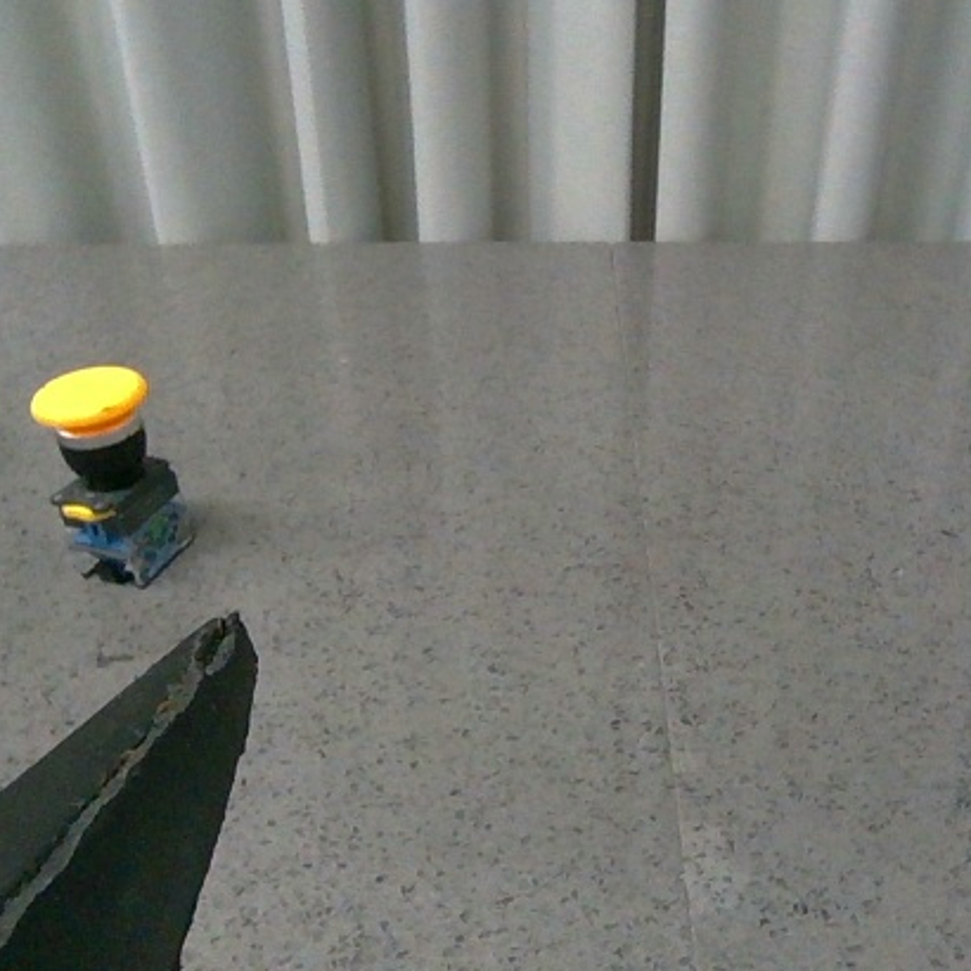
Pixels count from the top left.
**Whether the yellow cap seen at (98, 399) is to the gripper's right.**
no

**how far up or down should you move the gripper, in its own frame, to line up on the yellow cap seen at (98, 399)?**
8.5 centimetres down.

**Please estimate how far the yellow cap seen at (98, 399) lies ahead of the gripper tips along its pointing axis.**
21.1 centimetres forward.

